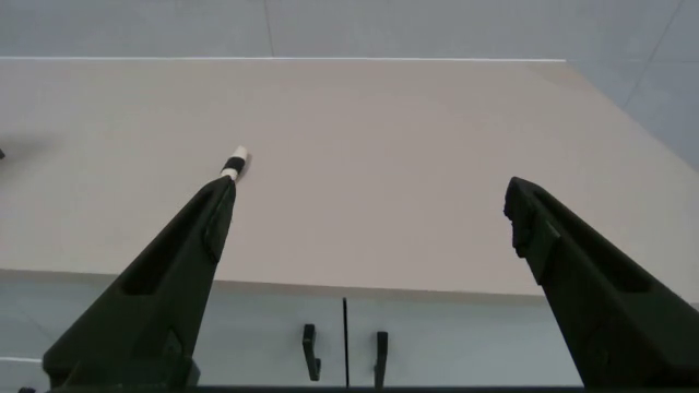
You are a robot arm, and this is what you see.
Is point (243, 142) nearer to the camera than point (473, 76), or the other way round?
point (243, 142)
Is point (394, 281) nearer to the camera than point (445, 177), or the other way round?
point (394, 281)
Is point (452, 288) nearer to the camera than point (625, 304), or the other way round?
point (625, 304)
